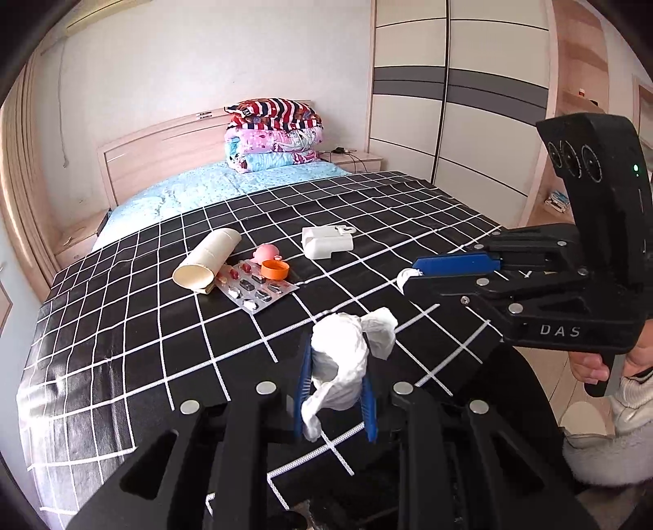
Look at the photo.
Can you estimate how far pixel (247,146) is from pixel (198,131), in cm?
52.8 cm

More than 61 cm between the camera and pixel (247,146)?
Yes

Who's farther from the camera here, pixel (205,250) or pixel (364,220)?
Pixel (364,220)

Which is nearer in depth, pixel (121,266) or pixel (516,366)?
Pixel (516,366)

